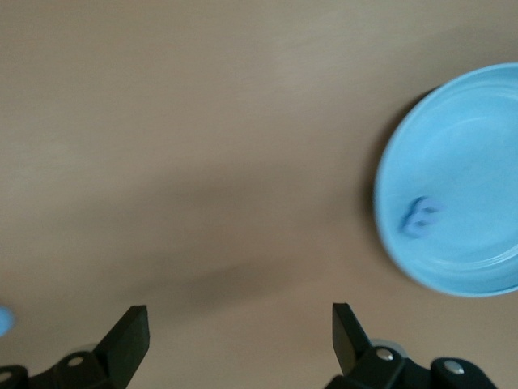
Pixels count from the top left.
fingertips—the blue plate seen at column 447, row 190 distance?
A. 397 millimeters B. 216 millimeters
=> B.
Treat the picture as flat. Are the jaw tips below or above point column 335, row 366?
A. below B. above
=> B.
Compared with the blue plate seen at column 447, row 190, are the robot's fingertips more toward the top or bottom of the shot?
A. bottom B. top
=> A.
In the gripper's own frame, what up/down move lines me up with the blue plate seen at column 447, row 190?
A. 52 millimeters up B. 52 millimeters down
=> A.
